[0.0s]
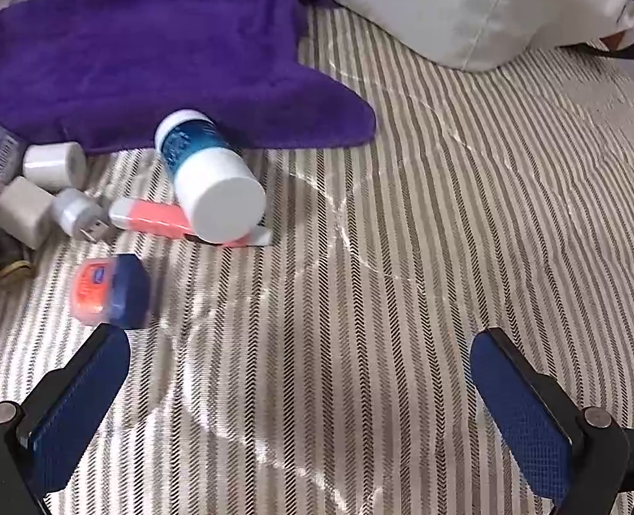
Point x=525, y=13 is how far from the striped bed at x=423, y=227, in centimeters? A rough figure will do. 18
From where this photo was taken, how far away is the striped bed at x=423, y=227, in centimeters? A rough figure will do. 21
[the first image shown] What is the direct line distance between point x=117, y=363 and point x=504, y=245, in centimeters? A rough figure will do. 20
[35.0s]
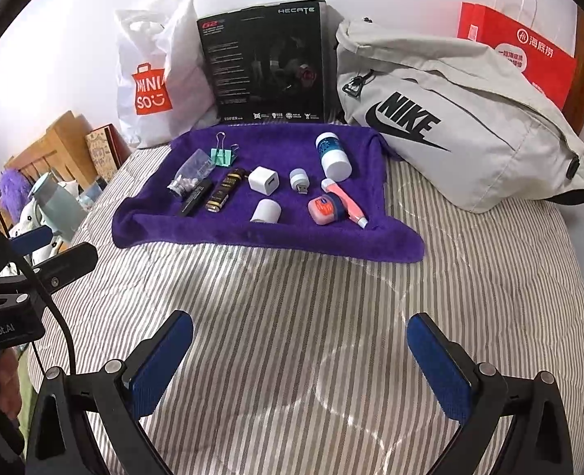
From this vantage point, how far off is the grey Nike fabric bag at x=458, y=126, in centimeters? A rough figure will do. 23
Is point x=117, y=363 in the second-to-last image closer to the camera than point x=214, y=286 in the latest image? yes
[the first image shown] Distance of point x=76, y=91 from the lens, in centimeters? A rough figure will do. 25
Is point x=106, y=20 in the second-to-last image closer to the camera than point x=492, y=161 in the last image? no
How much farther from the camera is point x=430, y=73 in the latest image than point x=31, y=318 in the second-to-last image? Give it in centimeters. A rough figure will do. 8
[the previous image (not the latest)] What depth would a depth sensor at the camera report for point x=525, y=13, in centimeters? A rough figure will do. 22
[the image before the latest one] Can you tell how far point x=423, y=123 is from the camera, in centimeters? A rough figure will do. 25
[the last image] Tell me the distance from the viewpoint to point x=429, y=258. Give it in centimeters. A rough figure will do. 25
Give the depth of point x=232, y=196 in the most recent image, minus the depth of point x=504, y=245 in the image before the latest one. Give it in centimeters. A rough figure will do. 13
